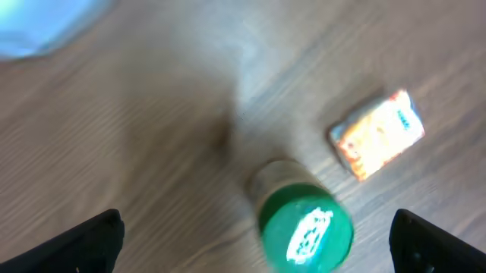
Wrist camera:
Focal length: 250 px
Do we move right or left to line up with the green-lidded jar?
=> Right.
How far ahead of the fingertips, along the approach axis, is the green-lidded jar?
=> 0.051 m.
